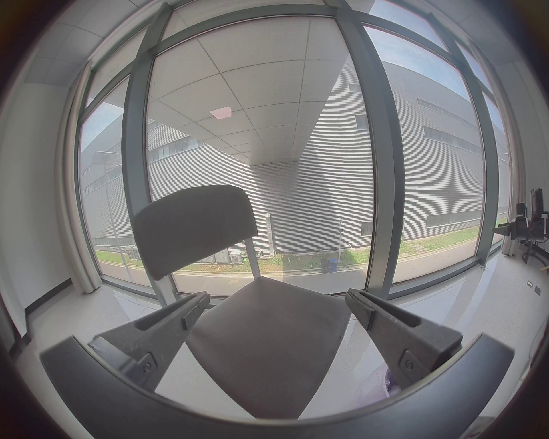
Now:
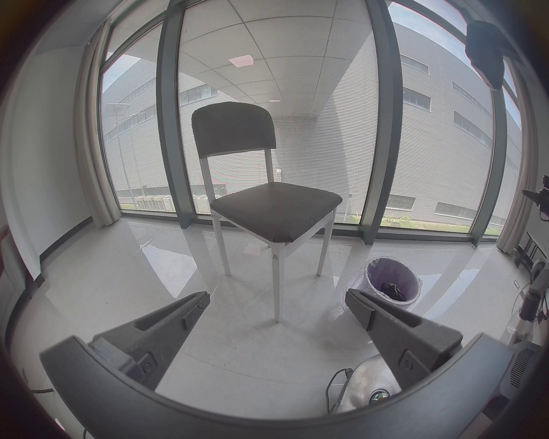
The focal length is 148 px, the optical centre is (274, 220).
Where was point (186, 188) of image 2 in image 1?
hidden
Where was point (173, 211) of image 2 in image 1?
[152, 288]
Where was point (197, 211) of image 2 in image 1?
[179, 289]
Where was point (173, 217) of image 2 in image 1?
[152, 295]
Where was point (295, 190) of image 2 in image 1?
[289, 303]
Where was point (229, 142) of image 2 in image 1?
[192, 251]
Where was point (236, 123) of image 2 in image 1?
[199, 221]
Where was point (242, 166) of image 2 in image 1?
hidden
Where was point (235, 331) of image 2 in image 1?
out of view
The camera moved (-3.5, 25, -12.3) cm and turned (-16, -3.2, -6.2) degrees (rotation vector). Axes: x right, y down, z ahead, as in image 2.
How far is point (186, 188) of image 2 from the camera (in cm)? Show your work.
Same point in image 1: hidden, so can't triangulate
Estimated depth ≈ 110.6 cm
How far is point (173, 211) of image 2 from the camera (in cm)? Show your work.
Same point in image 1: (152, 288)
Lens distortion: too large to triangulate
Estimated depth ≈ 129.1 cm
